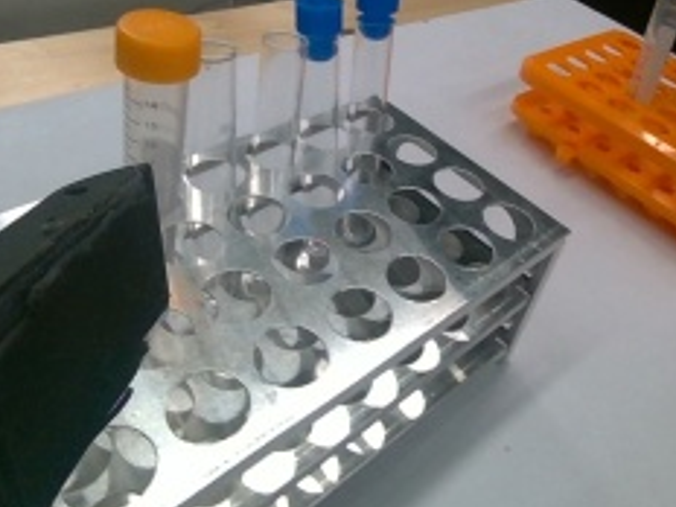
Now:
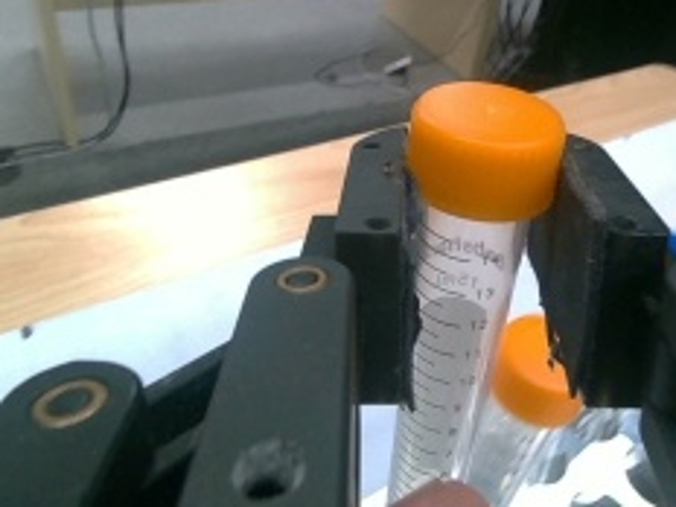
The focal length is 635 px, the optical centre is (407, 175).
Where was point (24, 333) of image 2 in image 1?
out of view
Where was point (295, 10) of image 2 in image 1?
out of view
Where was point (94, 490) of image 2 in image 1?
on the gripper
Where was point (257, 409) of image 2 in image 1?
on the gripper
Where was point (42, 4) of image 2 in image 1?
out of view
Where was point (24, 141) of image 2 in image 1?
out of view
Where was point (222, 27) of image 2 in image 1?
out of view
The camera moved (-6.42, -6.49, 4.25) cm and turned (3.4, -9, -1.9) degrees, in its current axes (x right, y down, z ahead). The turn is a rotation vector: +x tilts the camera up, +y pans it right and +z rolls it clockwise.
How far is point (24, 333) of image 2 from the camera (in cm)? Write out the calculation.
Same point in image 1: out of view, so can't triangulate
Depth ~ 26.4 cm
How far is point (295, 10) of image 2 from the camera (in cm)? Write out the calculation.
Same point in image 1: out of view, so can't triangulate
Depth ~ 230.6 cm
